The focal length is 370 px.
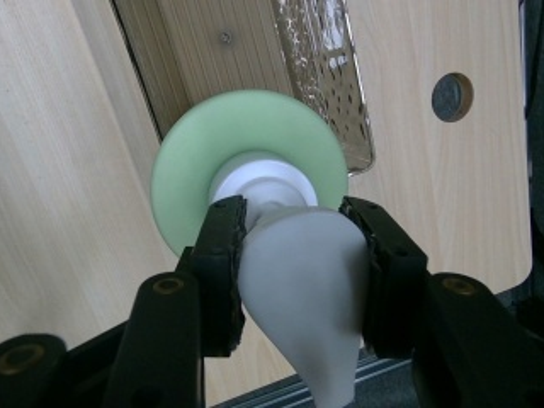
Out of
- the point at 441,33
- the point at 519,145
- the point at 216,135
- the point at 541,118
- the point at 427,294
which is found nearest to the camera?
the point at 427,294

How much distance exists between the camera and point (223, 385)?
15.73 inches

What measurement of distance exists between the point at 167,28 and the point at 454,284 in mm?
308

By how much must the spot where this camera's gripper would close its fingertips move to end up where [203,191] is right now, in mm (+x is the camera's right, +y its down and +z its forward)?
(-38, -12, 61)

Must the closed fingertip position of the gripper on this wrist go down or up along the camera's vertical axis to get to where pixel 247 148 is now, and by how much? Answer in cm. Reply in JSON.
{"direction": "up", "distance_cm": 3.2}

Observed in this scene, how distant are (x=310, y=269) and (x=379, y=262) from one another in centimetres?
1.5

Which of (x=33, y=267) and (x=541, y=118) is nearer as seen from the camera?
(x=33, y=267)

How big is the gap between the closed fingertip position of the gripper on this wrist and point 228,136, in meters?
0.071

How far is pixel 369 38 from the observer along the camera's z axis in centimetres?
34.9

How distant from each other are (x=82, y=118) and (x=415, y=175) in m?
0.326

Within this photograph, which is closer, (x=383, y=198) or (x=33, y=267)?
(x=33, y=267)

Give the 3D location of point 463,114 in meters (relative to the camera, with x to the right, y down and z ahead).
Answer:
(0.200, -0.094, 0.392)

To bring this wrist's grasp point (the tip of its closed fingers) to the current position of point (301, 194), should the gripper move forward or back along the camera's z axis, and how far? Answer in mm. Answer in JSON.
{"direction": "forward", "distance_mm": 24}

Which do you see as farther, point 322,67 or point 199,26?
point 322,67

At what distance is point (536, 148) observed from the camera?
1.191m

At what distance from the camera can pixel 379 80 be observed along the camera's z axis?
14.22 inches

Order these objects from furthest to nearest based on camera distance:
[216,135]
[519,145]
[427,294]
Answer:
[519,145] → [216,135] → [427,294]

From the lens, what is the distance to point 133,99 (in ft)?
1.025

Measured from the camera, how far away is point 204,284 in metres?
0.078

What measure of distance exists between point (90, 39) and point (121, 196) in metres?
0.132

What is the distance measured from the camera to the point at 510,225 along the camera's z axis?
1.435 ft

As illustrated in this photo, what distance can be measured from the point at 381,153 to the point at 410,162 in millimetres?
35

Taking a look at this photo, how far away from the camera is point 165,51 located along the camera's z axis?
0.309 metres

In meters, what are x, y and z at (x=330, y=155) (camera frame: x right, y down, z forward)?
(0.028, -0.023, 0.179)

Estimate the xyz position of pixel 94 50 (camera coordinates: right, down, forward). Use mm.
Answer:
(-146, -126, 297)

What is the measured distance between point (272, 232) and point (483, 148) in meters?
0.401

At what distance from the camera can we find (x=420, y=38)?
36.1 cm
